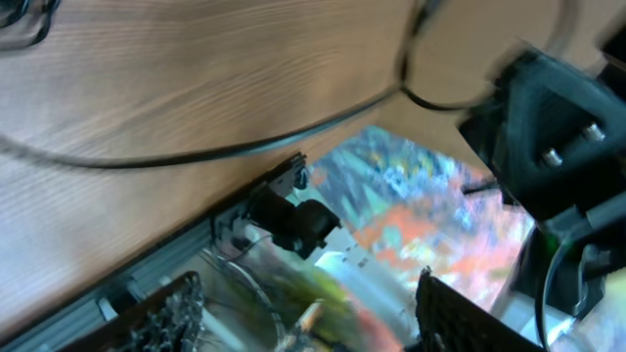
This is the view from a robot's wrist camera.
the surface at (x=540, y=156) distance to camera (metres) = 0.163
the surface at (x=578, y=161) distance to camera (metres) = 0.162
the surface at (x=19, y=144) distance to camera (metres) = 0.261
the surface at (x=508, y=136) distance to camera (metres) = 0.155
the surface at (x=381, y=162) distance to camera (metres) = 1.064
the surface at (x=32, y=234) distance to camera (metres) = 0.302
